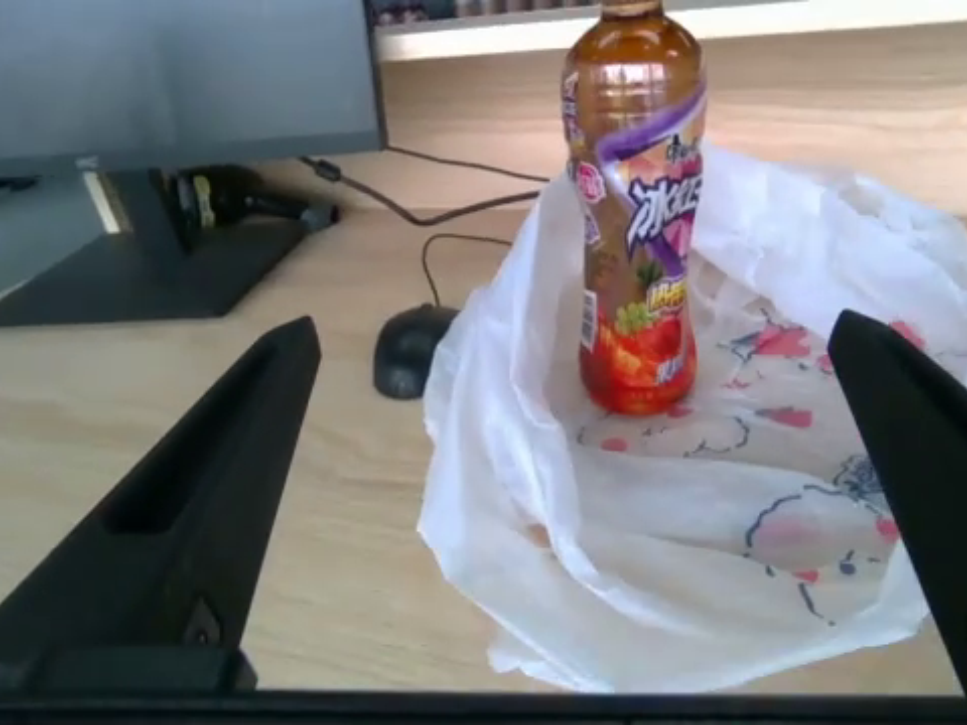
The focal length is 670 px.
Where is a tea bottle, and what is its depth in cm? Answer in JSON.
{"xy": [639, 240], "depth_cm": 30.9}
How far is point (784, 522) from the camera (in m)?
0.281
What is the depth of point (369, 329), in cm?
49.0
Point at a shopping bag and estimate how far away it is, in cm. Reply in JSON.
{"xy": [798, 502], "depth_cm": 28.8}
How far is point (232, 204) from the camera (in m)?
0.702
